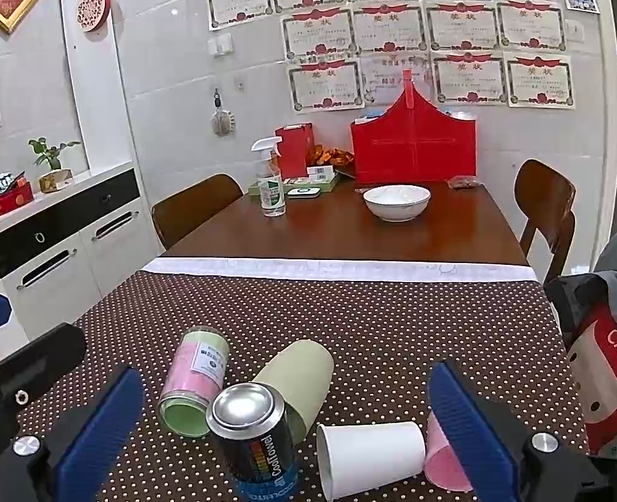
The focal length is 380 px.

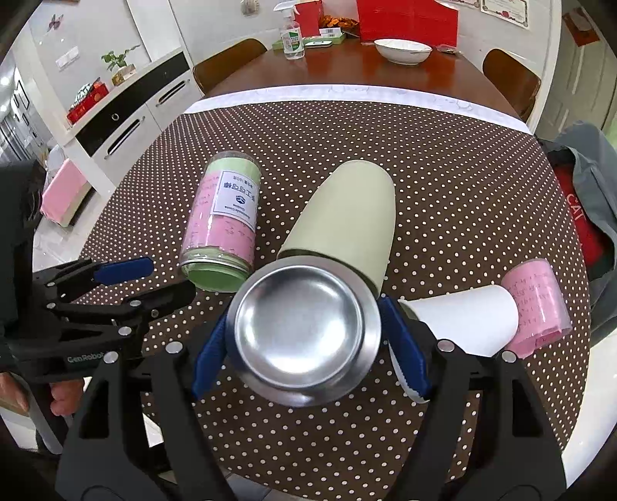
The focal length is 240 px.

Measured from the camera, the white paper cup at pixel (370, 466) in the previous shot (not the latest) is 27.1 centimeters away.
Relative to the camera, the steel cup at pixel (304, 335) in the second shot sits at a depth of 7.8 centimeters.
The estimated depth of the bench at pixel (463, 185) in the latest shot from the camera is 23.4 centimeters.
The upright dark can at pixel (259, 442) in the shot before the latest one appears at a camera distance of 25.6 centimeters.
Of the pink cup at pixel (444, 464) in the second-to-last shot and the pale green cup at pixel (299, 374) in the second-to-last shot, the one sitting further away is the pale green cup.
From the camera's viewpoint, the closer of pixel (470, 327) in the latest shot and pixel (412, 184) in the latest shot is pixel (470, 327) in the latest shot.
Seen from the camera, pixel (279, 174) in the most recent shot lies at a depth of 28.8 centimeters.
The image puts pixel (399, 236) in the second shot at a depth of 21.5 centimeters.
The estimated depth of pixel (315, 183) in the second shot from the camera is 26.9 centimeters.
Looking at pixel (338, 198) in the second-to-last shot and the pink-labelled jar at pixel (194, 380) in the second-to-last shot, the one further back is pixel (338, 198) in the second-to-last shot.
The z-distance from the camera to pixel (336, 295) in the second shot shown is 8.4 centimeters.
